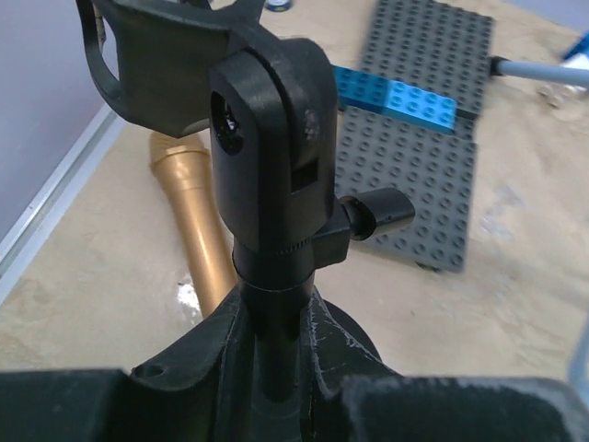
The surface at (18, 128) is farther from the camera than the black mic stand near (271, 166) by 24 cm.
Looking at the grey baseplate near (417, 175) and the gold-brown microphone near (195, 229), what sits nearer the lens is the gold-brown microphone.
The depth at the blue brick near (395, 92) is 36 cm.
